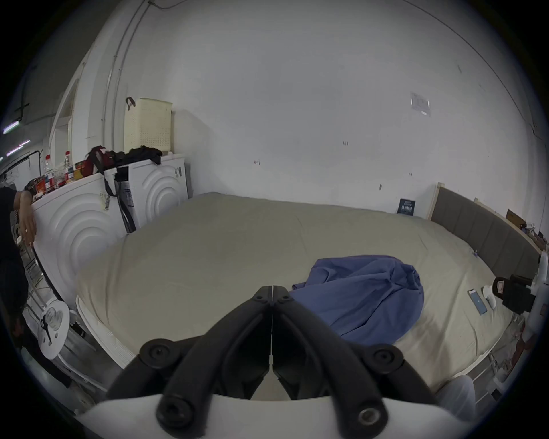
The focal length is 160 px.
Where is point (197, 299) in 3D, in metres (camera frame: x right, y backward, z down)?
(-0.204, -0.362, 0.208)

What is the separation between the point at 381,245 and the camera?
632 mm

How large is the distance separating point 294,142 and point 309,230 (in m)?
0.68

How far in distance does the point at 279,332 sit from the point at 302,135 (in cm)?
118.0

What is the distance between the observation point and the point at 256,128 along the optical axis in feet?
3.49

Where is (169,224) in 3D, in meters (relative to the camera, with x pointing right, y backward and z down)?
(-0.532, -0.711, 0.021)

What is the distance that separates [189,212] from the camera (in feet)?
2.79

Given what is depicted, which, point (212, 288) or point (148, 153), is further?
point (148, 153)

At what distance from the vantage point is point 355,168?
105.9cm

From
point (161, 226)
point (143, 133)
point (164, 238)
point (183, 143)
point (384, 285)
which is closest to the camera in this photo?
point (384, 285)

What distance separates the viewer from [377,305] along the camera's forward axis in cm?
32.4

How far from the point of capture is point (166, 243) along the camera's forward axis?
56.5cm

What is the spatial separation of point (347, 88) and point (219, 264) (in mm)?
1337

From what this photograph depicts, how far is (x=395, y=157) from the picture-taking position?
0.96m

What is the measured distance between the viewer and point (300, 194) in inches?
47.53

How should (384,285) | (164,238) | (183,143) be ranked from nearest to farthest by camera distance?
(384,285) < (164,238) < (183,143)

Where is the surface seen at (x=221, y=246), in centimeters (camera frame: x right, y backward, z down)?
(-20.1, -58.6, 10.0)

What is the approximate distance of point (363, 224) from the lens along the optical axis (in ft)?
2.74

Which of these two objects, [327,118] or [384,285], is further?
[327,118]

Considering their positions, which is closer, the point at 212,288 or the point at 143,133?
the point at 212,288

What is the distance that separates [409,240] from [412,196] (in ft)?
2.15

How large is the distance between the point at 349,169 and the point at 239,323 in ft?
4.02

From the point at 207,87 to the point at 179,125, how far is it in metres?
0.41
